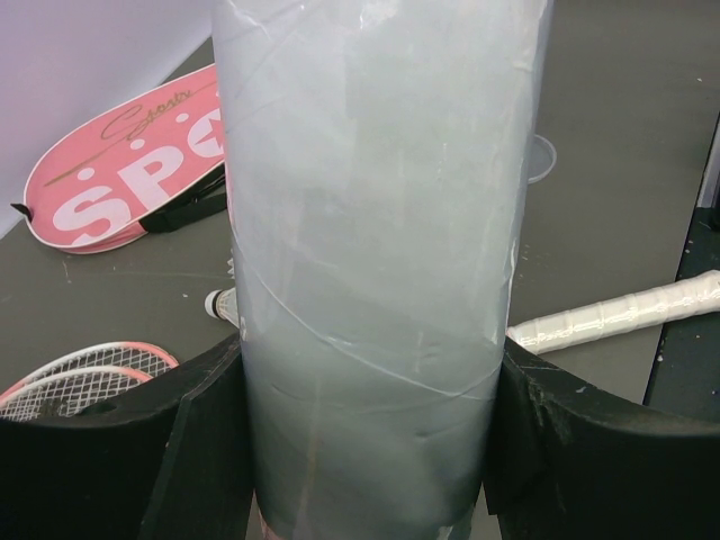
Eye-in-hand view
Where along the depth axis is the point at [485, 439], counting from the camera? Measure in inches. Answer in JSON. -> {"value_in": 4.1}
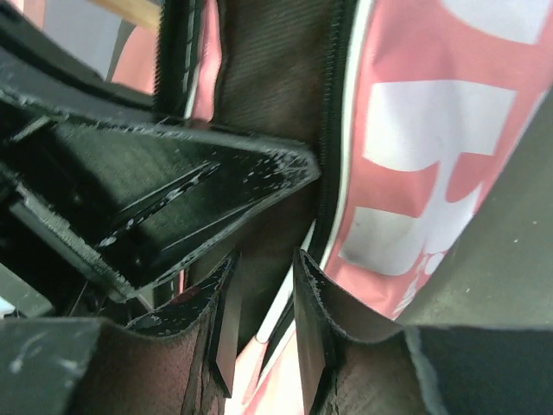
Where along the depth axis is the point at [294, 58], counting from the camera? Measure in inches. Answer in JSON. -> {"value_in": 4.3}
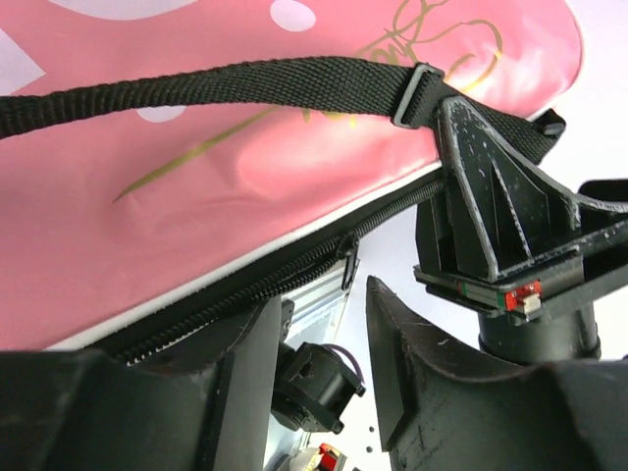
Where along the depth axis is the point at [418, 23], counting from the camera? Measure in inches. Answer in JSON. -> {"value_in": 6.1}
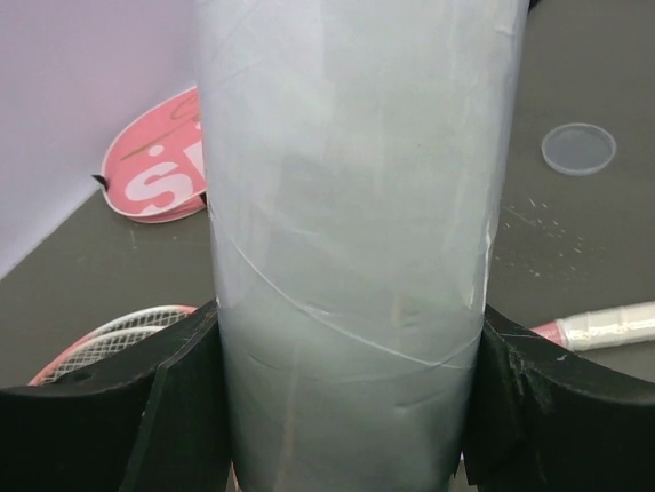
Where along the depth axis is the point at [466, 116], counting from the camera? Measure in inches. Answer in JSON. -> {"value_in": 2.8}
